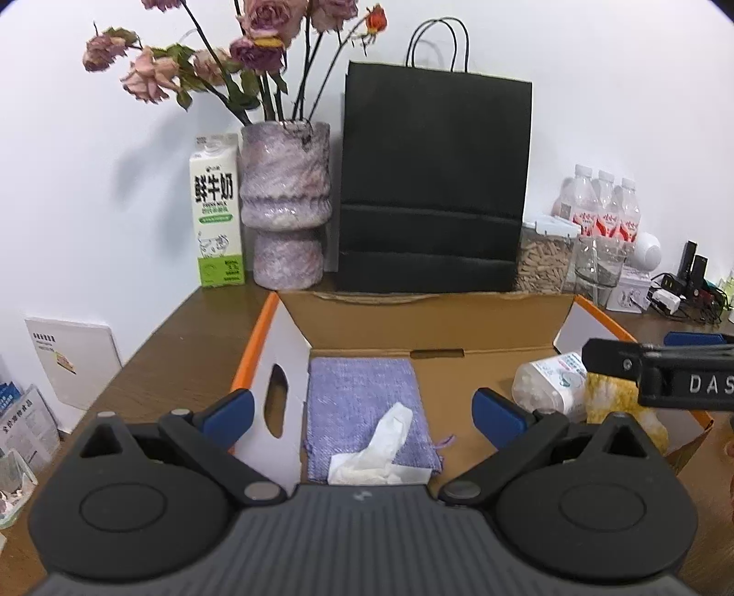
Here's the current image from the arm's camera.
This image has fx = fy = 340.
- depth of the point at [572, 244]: 46.1 cm
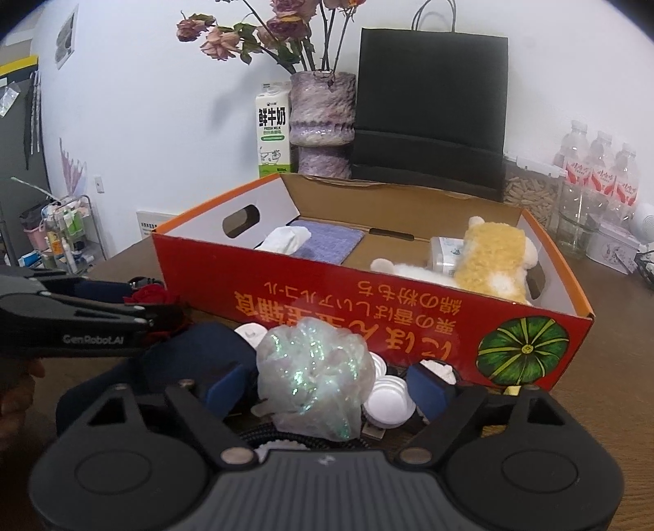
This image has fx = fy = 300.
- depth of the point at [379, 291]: 17.0 cm
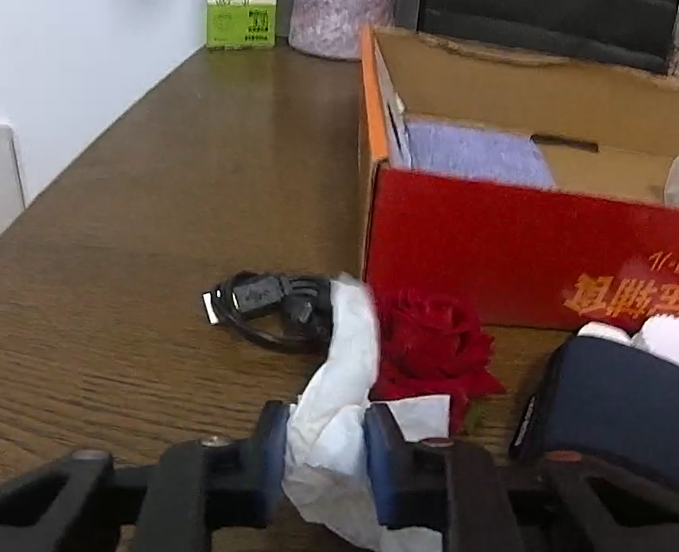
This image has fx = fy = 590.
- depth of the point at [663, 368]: 19.8 cm
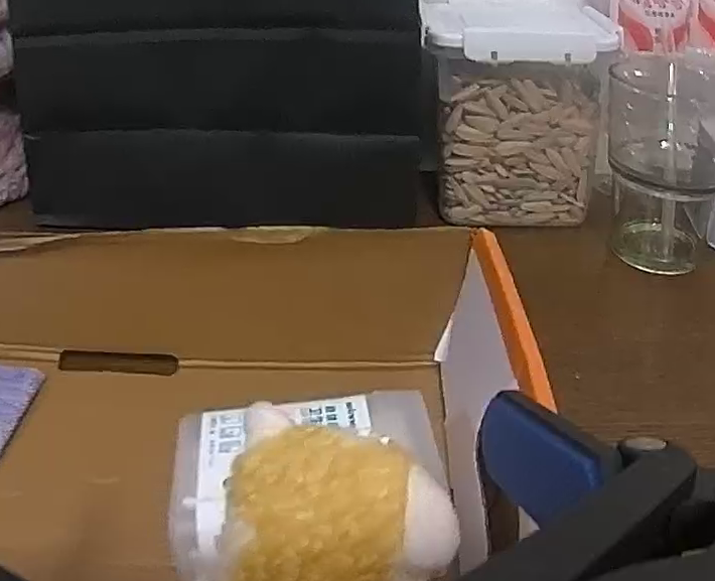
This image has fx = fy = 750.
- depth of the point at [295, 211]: 46.2 cm
